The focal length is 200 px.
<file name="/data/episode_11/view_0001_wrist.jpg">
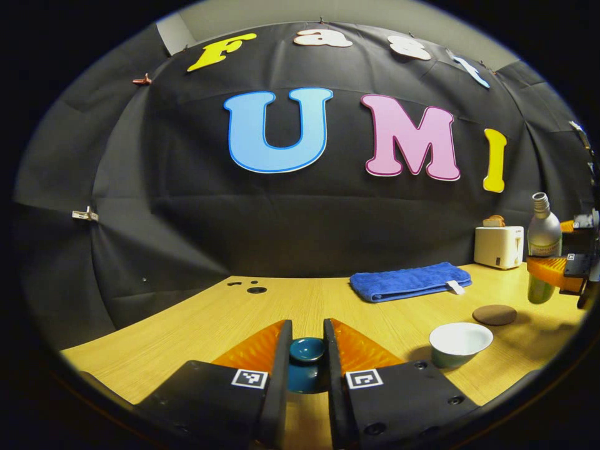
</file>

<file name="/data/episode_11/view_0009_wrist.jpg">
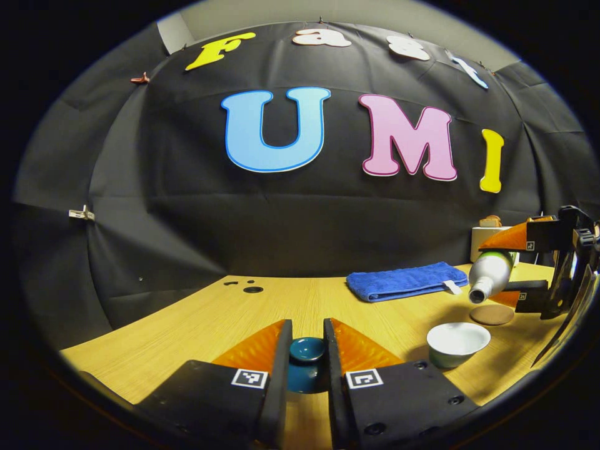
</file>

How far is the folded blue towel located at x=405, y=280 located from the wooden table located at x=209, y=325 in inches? 19.1 inches
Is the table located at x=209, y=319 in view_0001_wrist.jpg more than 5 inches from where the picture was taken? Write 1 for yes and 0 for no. 1
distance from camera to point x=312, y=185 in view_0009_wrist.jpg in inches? 22.3 inches
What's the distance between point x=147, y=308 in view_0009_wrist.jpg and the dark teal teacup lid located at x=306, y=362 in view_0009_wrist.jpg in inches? 25.9 inches
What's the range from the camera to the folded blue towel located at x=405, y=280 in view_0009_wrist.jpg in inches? 18.4 inches
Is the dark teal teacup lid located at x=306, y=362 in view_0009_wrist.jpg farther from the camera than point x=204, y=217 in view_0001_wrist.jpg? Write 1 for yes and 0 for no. 0
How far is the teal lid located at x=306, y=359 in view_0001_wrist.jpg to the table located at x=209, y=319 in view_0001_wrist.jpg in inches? 12.2 inches
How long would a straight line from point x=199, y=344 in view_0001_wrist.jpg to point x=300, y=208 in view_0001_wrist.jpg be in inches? 18.5 inches
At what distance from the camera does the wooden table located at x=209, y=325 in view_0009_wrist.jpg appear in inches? 11.3 inches
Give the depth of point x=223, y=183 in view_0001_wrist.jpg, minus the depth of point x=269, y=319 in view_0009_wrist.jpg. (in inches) 8.8 inches
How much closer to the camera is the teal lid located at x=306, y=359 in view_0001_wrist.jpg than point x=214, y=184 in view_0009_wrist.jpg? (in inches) 18.3 inches
